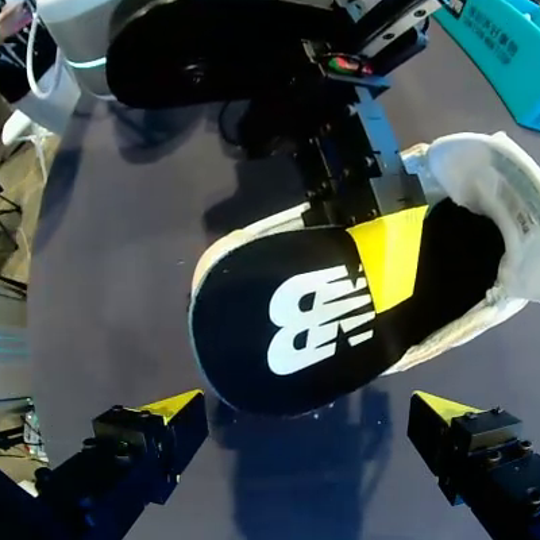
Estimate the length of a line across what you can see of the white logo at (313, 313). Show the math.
Real span ~ 3.0 cm
Opposite edges: (297, 276), (331, 356)
Span in the image = sqrt((331 - 297)**2 + (356 - 276)**2) = 87 px
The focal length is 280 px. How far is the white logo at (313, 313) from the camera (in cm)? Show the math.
Distance from the camera = focal length * real span / span in the image = 280 * 3.0 / 87 = 9.7 cm
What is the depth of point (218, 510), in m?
0.180
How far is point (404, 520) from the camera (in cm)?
18.1
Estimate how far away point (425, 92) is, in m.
0.260
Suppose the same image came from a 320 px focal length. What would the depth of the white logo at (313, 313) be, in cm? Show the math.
Distance from the camera = focal length * real span / span in the image = 320 * 3.0 / 87 = 11.0 cm
